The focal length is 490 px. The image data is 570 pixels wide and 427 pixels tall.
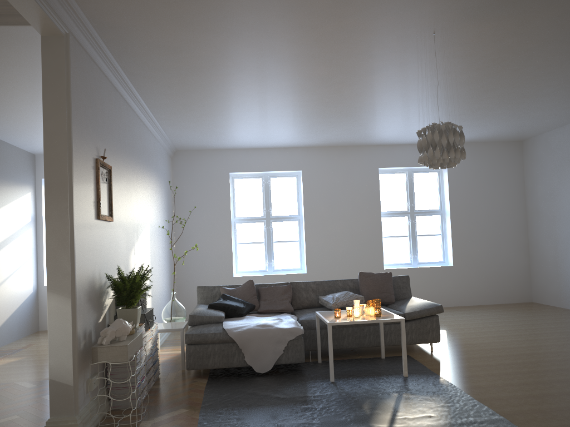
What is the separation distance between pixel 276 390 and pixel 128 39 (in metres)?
2.98

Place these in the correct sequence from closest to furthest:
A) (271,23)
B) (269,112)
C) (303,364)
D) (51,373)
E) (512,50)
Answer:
1. (51,373)
2. (271,23)
3. (512,50)
4. (303,364)
5. (269,112)

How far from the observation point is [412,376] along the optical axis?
4260 millimetres

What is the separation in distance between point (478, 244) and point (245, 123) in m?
4.62

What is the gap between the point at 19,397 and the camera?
4.15 m

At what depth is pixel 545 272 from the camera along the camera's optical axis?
8.09 metres

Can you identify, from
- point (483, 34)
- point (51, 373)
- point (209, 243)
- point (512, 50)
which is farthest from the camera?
point (209, 243)

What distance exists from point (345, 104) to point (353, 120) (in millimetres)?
795

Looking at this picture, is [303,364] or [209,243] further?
[209,243]

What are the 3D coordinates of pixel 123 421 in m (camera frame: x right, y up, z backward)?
(-1.13, -1.41, -3.47)

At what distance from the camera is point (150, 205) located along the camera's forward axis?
19.6 feet

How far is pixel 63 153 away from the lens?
10.4ft

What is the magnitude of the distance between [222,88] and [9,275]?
167 inches

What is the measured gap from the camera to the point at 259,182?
8415mm

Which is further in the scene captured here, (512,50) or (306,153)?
(306,153)

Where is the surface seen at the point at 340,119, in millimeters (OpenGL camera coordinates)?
(727, 1334, -6480)

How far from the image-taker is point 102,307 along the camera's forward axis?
3.78 metres

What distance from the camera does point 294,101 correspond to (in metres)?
5.54

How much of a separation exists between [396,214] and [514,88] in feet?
11.3

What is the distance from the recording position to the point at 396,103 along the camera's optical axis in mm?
5800

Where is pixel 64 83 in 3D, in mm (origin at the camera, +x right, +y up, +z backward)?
(-1424, 891, -3192)

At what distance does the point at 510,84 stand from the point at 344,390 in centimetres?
366

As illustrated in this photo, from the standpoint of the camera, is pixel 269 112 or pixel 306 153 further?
pixel 306 153
